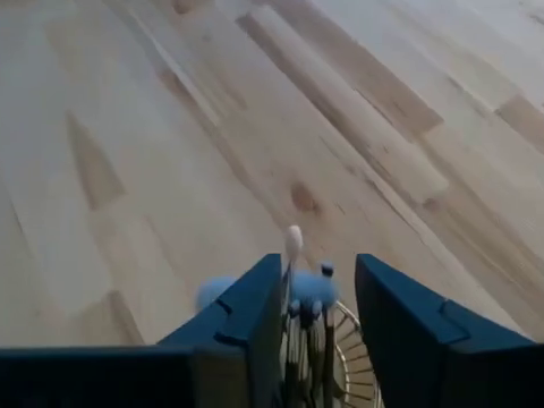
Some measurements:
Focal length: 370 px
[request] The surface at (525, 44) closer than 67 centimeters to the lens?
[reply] yes
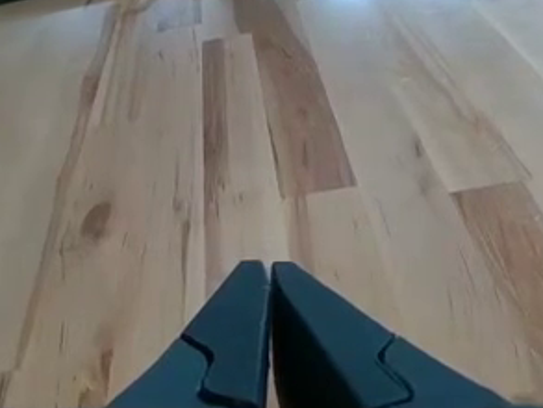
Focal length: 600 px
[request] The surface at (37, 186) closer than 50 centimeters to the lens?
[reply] yes
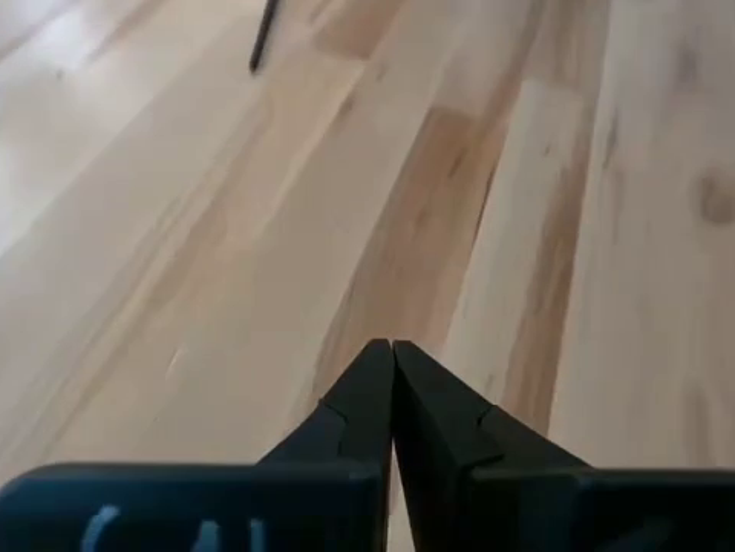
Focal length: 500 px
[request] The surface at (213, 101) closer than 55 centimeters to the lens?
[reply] yes
